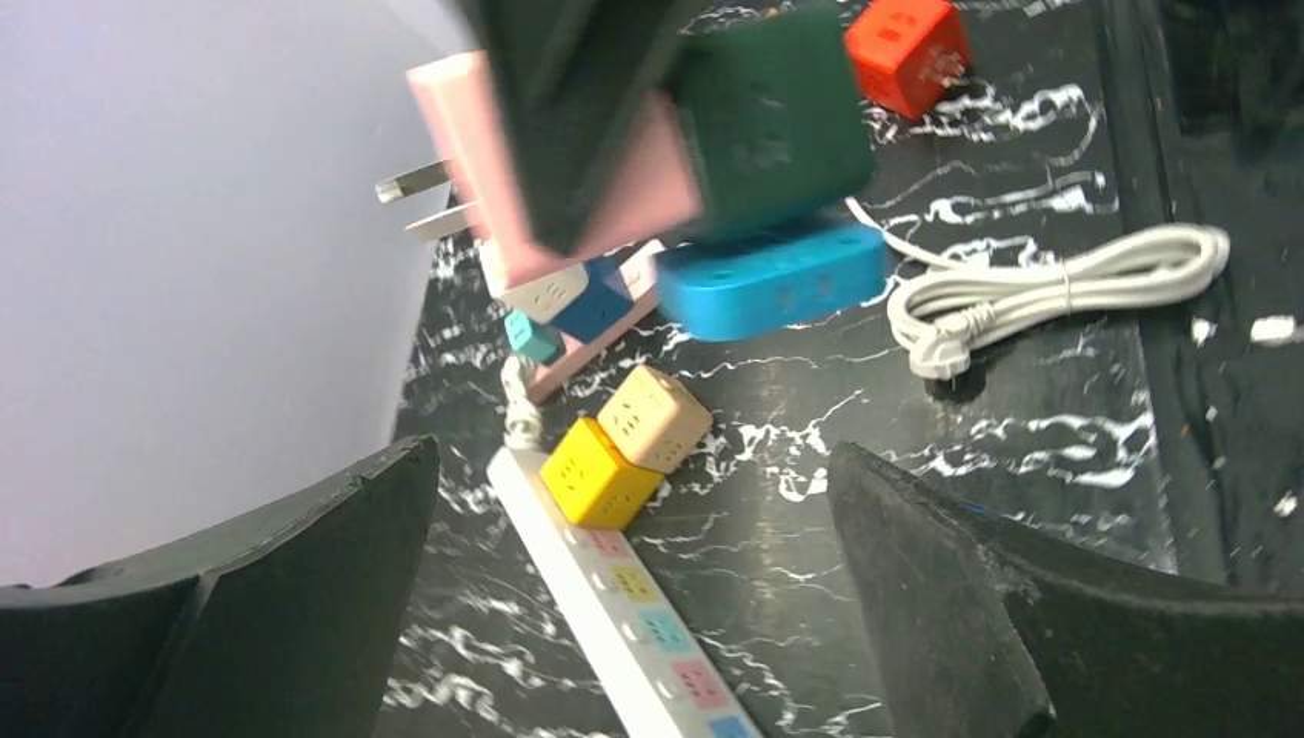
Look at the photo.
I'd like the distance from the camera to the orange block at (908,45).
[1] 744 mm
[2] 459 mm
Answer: [2]
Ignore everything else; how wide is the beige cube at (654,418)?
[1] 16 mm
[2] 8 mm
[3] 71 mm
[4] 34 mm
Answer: [3]
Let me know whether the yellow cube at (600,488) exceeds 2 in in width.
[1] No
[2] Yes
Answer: [2]
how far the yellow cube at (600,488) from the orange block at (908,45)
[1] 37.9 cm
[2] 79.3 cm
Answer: [1]
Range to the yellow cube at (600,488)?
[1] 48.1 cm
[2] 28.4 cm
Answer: [1]
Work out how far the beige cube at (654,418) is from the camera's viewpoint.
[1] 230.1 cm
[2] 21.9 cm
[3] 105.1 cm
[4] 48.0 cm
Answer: [4]
